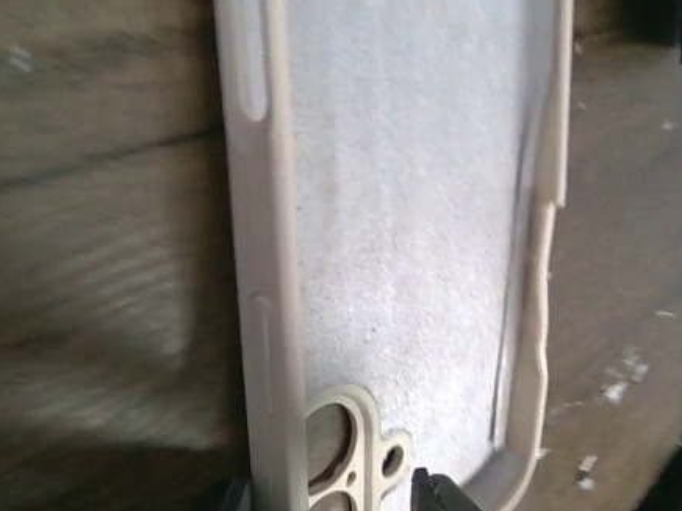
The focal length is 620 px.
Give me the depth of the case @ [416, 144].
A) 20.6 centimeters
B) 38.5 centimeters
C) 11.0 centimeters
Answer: C
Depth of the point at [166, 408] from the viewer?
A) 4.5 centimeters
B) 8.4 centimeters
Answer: B
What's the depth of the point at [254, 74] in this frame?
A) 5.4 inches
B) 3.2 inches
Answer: B
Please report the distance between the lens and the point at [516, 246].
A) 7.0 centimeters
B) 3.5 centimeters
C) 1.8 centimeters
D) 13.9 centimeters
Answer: D
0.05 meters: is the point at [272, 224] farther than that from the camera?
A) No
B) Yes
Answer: B
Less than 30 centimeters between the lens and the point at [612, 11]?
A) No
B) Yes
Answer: B
